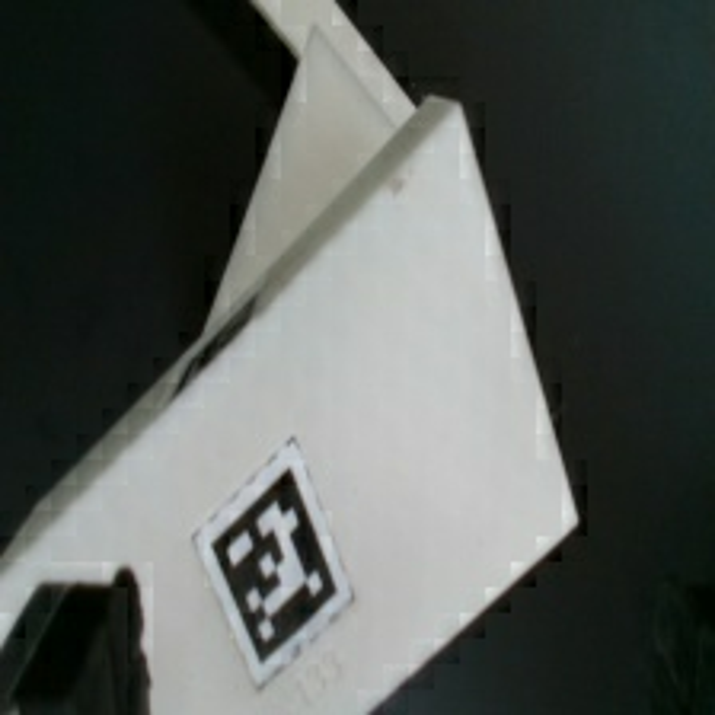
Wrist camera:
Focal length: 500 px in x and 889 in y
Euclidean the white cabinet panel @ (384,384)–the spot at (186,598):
5 centimetres.
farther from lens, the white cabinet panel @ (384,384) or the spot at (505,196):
The spot at (505,196).
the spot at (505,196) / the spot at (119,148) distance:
21 centimetres.
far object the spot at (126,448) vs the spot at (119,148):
The spot at (119,148).
